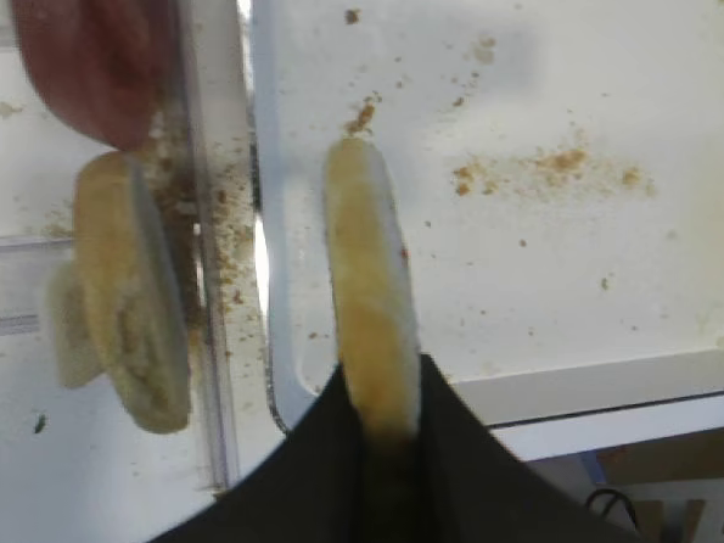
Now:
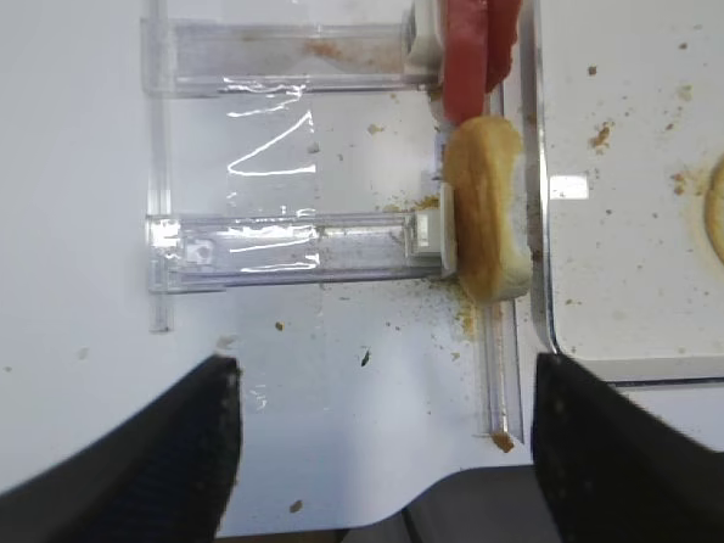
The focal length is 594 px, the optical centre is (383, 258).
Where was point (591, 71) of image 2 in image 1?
[351, 17]
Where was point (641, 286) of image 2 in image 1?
hidden
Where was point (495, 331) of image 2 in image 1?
[221, 374]
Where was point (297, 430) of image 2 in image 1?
out of view
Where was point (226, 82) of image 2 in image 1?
out of view
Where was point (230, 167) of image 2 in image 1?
out of view
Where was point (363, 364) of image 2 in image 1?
[37, 431]
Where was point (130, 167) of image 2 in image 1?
out of view
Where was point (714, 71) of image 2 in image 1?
[528, 17]
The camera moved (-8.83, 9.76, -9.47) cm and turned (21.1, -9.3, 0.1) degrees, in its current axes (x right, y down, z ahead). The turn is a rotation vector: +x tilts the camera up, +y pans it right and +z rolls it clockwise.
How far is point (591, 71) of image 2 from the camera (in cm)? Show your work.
In image 1: (351, 17)
Lens distortion: small
Without the rotation = (351, 17) rotated by (-21.1, 9.3, -0.1) degrees = (447, 248)
Disparity in y = 248 - 71 = 177 px
Pixels from centre = 248 - 258 = -10 px
Depth = (focal length * move down - pixels from centre * move ahead) / disparity = (594 * 9.76 - (-10) * (-9.47)) / 177 = (5797.44 - 94.7) / 177 = 5702.74 / 177 = 32.2 cm
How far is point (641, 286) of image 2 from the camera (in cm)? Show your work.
In image 1: hidden, so can't triangulate
Depth by eye: about 32.0 cm
